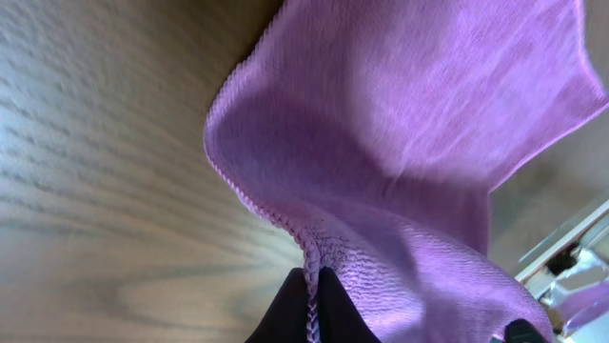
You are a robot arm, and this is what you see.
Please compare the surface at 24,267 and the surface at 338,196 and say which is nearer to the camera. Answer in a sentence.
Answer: Weighing the surface at 24,267 against the surface at 338,196 for camera distance, the nearer is the surface at 24,267.
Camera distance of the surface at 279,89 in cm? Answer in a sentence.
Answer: Measured from the camera, the surface at 279,89 is 13.0 cm away.
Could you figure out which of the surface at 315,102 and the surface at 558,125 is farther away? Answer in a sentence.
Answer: Comparing the surface at 315,102 with the surface at 558,125, the object at greater depth is the surface at 558,125.
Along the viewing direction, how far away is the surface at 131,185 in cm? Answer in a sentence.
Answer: In camera coordinates, the surface at 131,185 has a depth of 12.6 cm.
